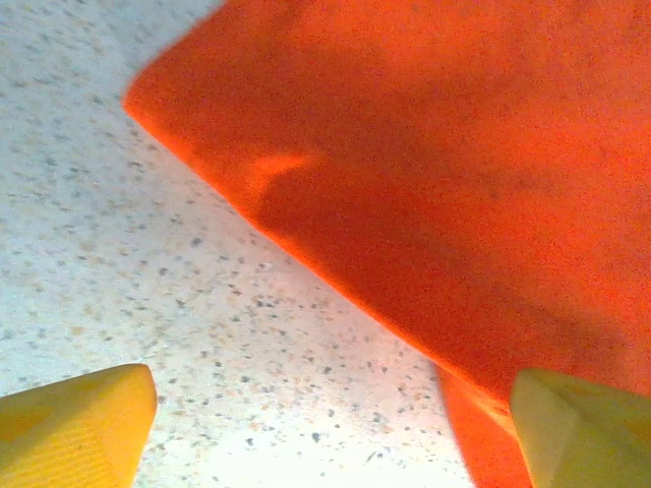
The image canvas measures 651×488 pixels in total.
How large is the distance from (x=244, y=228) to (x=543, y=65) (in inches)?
5.85

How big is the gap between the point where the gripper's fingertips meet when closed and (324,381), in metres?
0.08

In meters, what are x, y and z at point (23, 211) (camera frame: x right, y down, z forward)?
(-0.126, -0.013, 0.164)

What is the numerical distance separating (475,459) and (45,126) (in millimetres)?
231

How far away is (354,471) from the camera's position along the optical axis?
16.6cm

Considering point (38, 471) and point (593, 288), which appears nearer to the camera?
point (38, 471)

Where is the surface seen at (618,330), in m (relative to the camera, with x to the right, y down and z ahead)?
(0.127, 0.038, 0.169)

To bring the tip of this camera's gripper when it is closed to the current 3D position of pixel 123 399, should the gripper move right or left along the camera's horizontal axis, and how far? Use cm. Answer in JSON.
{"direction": "left", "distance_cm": 4.4}

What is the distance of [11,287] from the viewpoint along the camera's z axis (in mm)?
163

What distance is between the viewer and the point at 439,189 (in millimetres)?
169

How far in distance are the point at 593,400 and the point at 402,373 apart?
100mm

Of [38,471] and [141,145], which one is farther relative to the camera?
[141,145]

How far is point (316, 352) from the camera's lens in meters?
0.17

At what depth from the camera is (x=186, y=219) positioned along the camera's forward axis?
166 millimetres

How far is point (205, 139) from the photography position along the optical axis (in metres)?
0.17

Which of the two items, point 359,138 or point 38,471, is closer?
point 38,471

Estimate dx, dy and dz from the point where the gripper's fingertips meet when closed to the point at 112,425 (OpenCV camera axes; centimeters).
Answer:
(-4.4, 0.2, -1.4)

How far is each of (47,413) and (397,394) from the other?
131 mm

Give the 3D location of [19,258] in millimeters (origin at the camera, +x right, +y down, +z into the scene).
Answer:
(-128, 6, 163)

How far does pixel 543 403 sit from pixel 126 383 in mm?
87

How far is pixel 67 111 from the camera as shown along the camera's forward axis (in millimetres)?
165

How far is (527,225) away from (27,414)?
0.18m

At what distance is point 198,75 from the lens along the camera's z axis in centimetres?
16.5

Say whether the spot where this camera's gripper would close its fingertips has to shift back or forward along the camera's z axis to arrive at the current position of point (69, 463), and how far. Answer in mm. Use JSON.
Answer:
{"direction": "back", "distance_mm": 26}

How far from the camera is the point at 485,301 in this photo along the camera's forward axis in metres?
0.17
